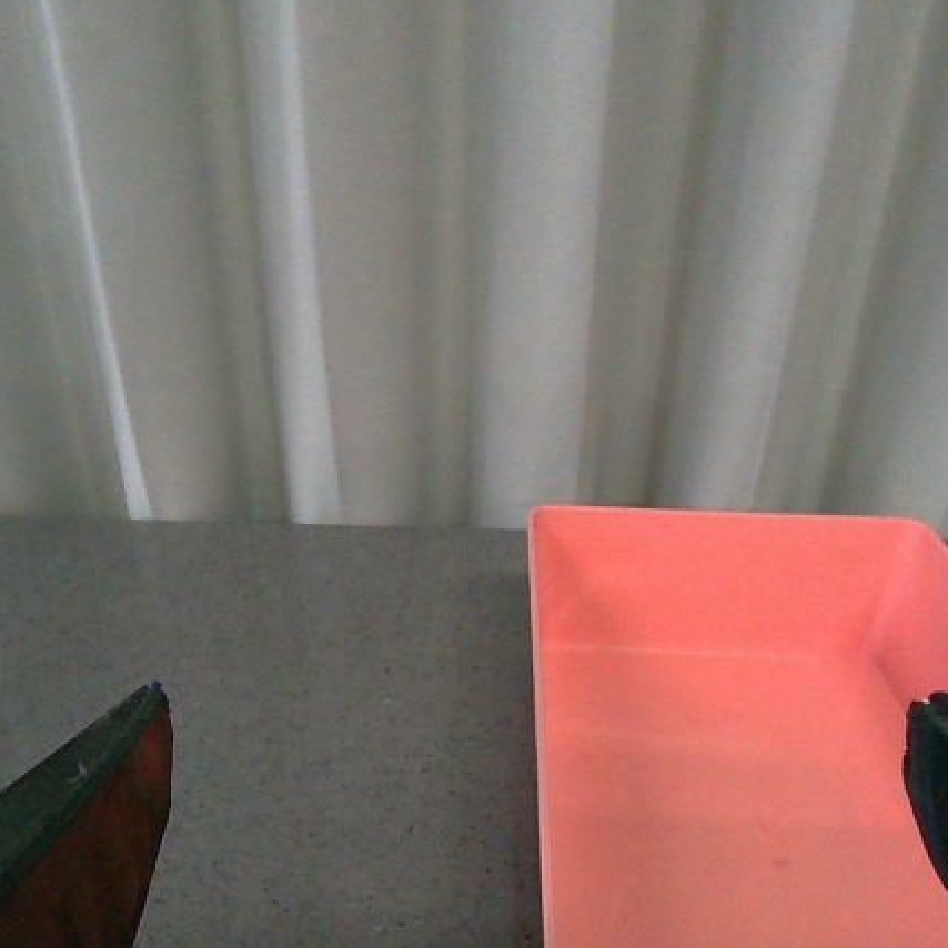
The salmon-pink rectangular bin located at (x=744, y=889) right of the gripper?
yes
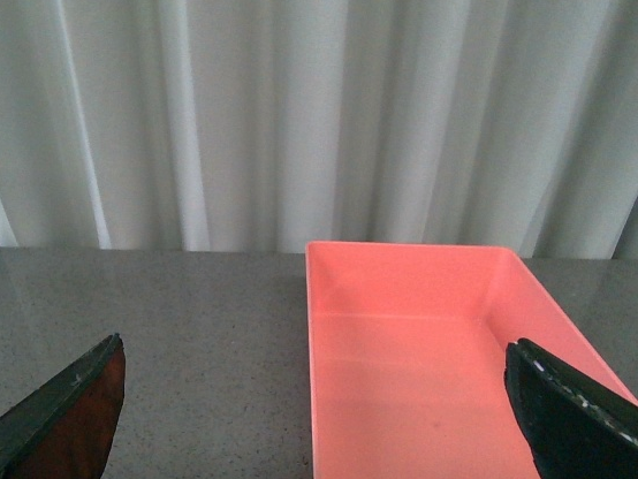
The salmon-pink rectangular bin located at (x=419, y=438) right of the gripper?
yes
